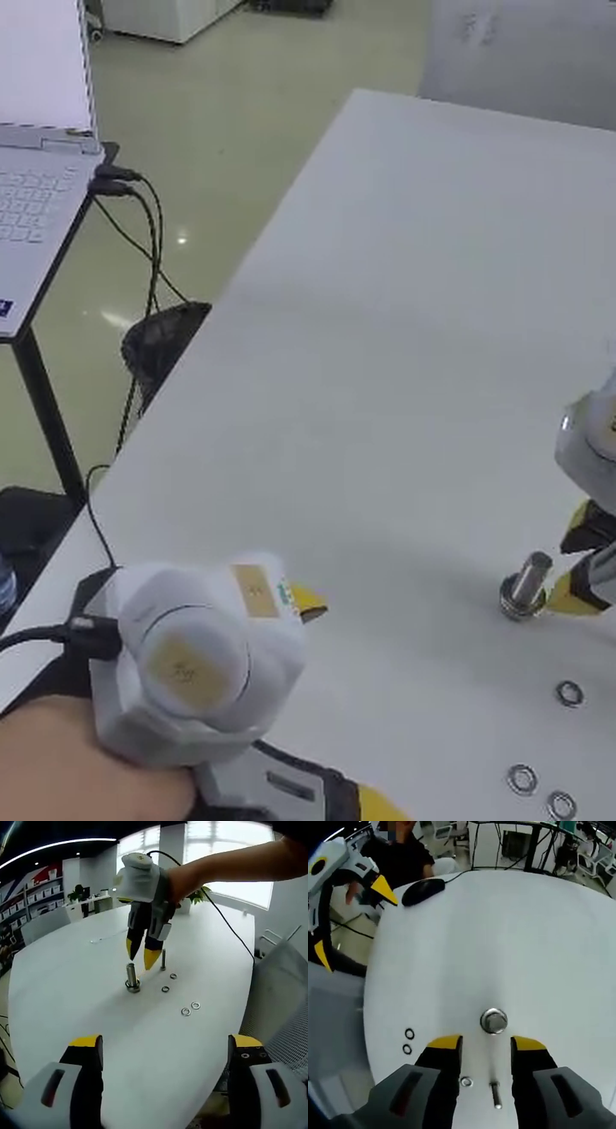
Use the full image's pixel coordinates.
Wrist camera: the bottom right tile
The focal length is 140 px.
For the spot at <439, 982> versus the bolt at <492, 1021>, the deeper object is the spot at <439, 982>.
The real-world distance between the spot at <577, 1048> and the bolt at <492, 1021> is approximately 18.1 cm.
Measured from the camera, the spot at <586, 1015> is 15.5 cm away.
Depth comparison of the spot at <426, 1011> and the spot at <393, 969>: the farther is the spot at <393, 969>.
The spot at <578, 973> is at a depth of 18.0 cm.
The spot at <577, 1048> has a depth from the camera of 14.2 cm.
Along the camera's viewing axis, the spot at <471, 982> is 20.3 cm out.
